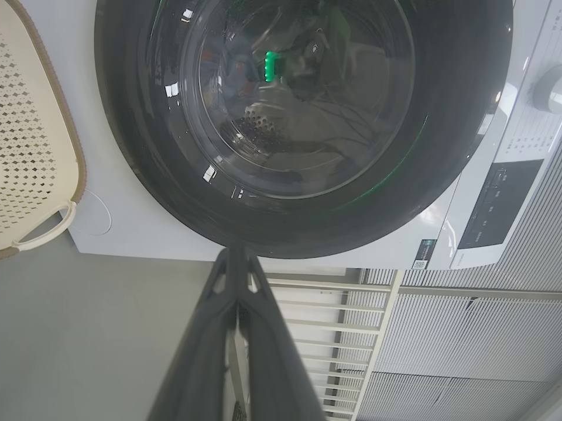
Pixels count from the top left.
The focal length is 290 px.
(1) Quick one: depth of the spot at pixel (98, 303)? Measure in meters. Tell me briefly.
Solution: Close to 0.615 m.
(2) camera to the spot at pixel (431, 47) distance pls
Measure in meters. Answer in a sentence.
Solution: It's 0.308 m away.
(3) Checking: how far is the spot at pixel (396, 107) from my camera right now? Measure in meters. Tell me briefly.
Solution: Maybe 0.360 m.
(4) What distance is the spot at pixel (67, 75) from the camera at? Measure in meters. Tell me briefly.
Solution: Close to 0.352 m.
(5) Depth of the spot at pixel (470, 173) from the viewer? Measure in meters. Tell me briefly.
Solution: Estimated at 0.397 m.
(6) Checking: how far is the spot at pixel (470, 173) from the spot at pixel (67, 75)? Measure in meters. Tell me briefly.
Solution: Straight line: 0.558 m.
